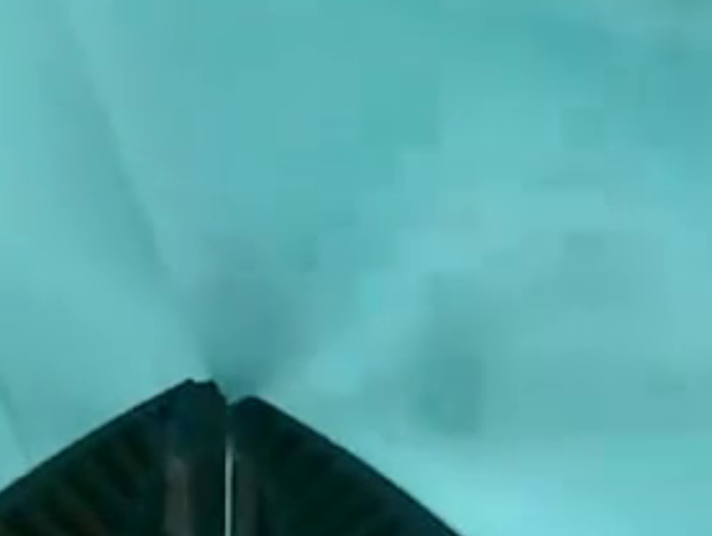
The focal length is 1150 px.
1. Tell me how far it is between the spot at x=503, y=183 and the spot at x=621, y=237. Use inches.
Approximately 0.6 inches.
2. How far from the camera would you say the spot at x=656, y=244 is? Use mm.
Approximately 123 millimetres.
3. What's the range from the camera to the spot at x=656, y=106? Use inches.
Approximately 4.4 inches.
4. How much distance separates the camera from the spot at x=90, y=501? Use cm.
Approximately 10.9 centimetres.
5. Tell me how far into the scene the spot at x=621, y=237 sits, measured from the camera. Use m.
Approximately 0.122 metres.
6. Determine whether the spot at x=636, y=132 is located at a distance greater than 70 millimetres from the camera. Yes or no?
Yes.
